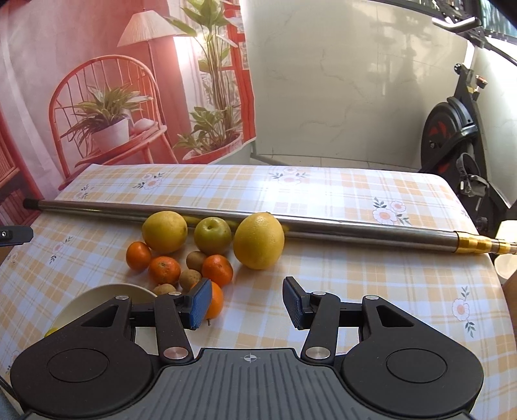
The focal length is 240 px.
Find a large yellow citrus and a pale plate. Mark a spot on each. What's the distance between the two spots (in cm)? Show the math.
Large yellow citrus: at (165, 231), depth ≈ 28.5 cm
Pale plate: at (97, 296), depth ≈ 24.5 cm
Offset in the image plane ≈ 11.4 cm
Depth offset = 28.5 - 24.5 = 4.0 cm
Distance = sqrt(offset in the image plane^2 + depth offset^2) = sqrt(11.4^2 + 4.0^2) = 12.1 cm
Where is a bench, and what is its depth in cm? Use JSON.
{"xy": [377, 274], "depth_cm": 25.0}
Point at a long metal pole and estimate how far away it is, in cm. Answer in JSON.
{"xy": [323, 227], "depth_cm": 28.4}
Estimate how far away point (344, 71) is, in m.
0.997
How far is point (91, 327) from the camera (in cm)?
6.0
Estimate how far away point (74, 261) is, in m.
0.320
